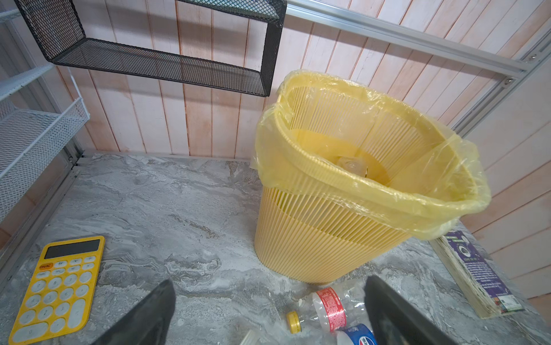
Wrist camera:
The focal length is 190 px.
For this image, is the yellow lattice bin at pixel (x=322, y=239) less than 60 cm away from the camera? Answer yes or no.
Yes.
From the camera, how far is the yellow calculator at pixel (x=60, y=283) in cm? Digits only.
30.9
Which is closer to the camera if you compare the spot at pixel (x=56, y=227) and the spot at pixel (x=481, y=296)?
spot at pixel (x=56, y=227)
